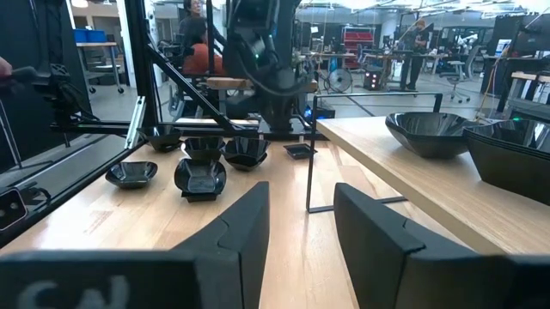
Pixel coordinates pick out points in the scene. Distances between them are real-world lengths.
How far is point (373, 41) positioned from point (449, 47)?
3.614 ft

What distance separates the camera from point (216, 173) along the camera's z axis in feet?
1.724

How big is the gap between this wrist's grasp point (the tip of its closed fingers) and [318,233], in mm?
325

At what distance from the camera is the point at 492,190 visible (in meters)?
0.212

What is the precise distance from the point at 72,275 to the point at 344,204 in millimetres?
76

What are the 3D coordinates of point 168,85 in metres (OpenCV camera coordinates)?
(-0.352, -0.227, 0.923)

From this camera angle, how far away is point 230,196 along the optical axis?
1.669 ft

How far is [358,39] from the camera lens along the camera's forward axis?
419.7 centimetres

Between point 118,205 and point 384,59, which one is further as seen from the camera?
point 384,59

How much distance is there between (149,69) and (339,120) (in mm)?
631

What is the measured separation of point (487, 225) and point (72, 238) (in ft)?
1.567

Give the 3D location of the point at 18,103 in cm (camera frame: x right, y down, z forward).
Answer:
(-251.3, -49.3, 271.1)

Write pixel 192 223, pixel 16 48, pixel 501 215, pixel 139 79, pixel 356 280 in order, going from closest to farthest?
pixel 356 280
pixel 501 215
pixel 192 223
pixel 139 79
pixel 16 48

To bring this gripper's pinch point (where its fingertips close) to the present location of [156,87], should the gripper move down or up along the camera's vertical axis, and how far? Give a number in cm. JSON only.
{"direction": "up", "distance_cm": 22.3}

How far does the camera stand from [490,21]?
378.0 centimetres

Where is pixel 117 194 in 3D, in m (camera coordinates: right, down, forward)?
(-0.289, 0.074, 0.508)

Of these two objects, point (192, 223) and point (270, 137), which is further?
point (270, 137)

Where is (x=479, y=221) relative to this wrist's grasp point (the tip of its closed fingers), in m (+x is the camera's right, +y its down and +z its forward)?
(0.116, 0.024, 0.062)

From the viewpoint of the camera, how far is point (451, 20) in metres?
4.015

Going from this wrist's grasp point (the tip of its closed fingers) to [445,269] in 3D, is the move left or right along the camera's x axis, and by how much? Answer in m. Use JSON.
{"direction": "right", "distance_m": 0.019}

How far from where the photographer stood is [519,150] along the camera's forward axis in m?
0.194

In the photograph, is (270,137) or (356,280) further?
(270,137)

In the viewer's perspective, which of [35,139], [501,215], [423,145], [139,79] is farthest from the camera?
[35,139]

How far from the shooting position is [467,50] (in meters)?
3.991

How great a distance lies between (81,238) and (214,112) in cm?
53.1

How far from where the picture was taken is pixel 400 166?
9.99 inches

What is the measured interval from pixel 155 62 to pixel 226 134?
0.288 m
